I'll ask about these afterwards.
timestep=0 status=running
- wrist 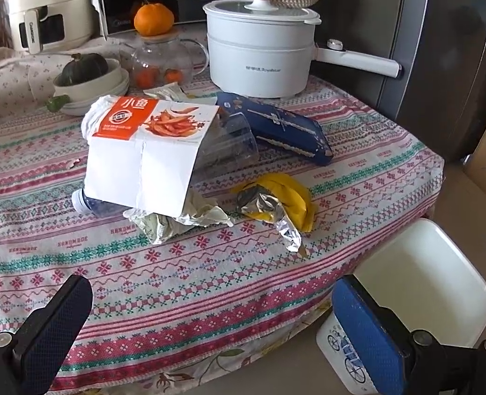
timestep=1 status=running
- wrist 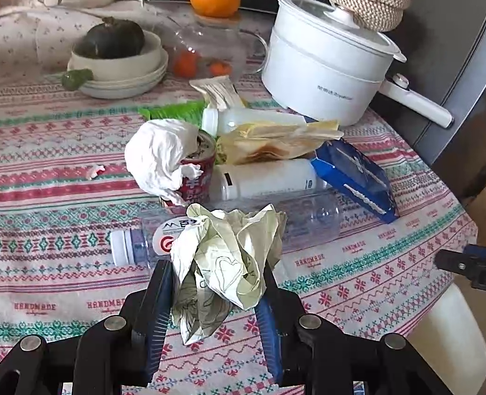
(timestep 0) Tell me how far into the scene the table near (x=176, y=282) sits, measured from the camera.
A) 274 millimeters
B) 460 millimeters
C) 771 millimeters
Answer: A
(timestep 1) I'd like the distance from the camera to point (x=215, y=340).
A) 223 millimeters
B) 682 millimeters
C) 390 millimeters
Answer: A
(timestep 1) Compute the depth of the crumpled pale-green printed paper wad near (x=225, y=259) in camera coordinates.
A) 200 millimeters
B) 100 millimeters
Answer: B
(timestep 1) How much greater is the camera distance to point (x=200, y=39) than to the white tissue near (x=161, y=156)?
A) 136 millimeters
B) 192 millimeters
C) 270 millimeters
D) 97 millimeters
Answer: B
